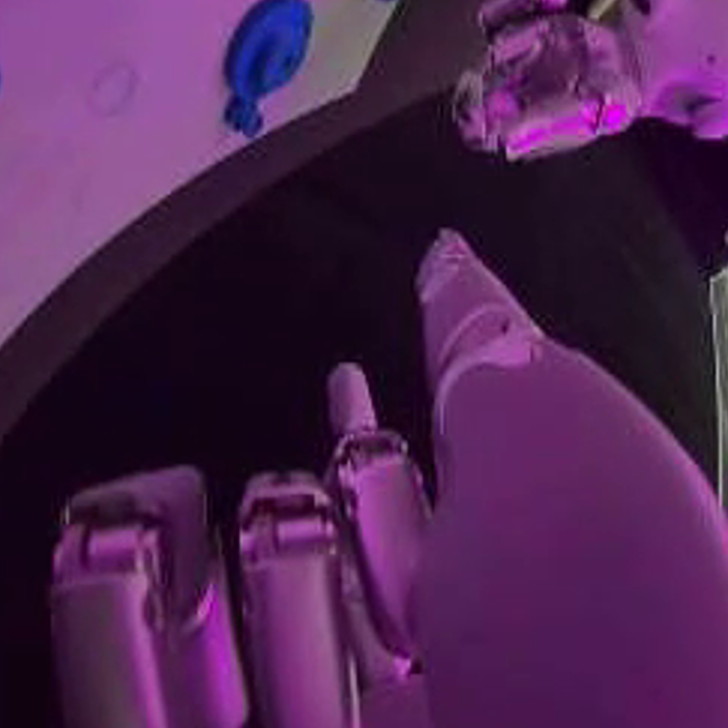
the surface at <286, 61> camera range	9.2 inches
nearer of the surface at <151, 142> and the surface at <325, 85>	the surface at <151, 142>
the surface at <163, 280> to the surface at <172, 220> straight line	1.7 inches
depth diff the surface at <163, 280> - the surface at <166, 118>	4.8 inches
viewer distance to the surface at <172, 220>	12.1 inches
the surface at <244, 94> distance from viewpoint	9.3 inches
